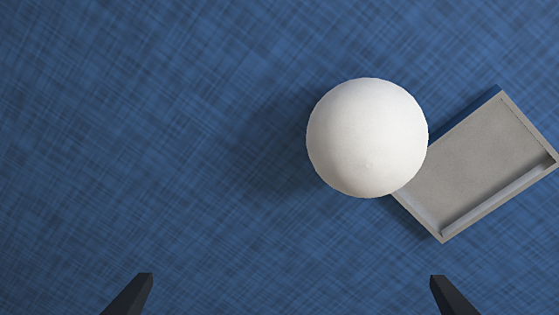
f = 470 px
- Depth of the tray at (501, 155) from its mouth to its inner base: 0.8cm
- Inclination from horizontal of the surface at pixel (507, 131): 0 degrees
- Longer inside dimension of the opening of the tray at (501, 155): 8.2cm
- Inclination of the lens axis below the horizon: 63 degrees
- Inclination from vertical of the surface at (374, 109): 40 degrees
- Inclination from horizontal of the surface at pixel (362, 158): 9 degrees
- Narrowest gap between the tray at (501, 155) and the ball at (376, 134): 1.0cm
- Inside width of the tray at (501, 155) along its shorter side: 5.5cm
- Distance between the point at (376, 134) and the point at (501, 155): 10.9cm
